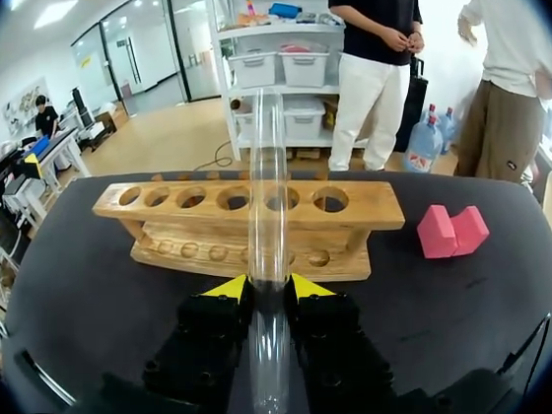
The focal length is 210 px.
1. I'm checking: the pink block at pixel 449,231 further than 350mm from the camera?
No.
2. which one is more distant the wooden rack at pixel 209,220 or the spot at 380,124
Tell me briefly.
Looks like the spot at 380,124.
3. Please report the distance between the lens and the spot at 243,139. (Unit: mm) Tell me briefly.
1512mm.
